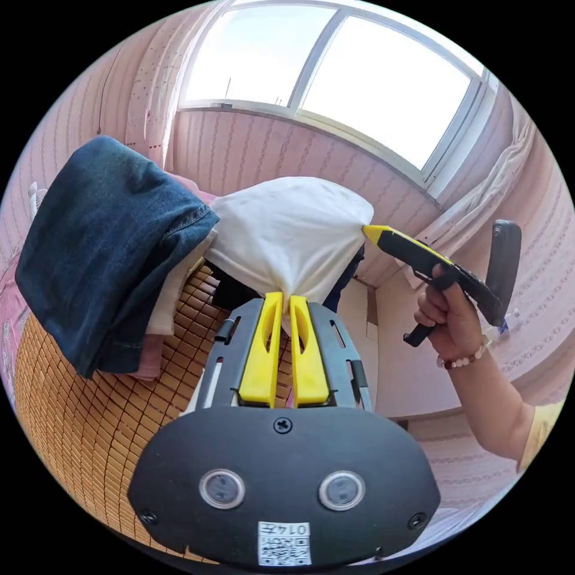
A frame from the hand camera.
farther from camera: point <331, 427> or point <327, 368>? point <327, 368>
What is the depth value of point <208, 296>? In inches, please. 11.5 inches
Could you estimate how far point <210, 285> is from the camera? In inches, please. 12.0 inches
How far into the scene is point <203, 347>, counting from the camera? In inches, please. 9.6 inches
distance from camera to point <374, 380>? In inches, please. 30.3 inches
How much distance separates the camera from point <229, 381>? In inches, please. 2.4 inches
